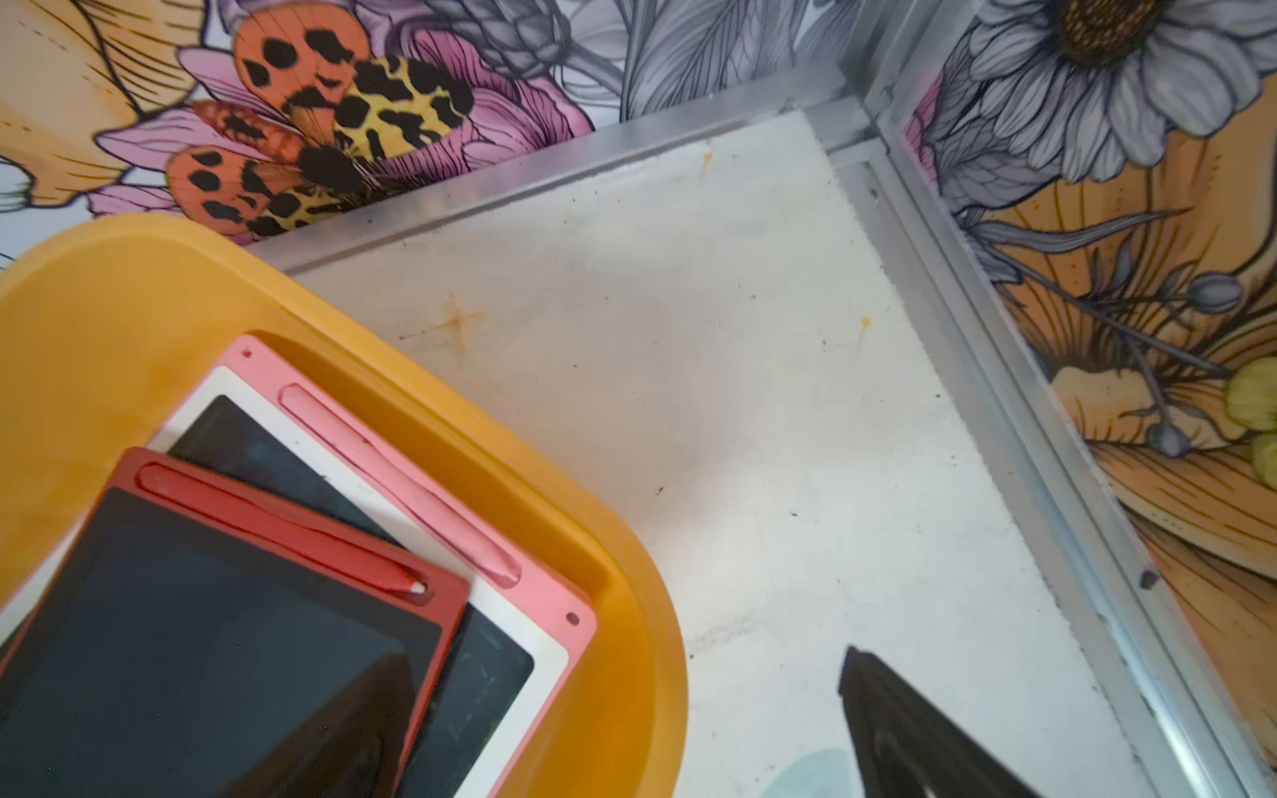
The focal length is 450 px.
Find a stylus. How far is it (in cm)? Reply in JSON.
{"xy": [436, 517], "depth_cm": 17.6}
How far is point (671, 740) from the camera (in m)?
0.113
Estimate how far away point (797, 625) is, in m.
0.184
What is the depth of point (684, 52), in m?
0.246
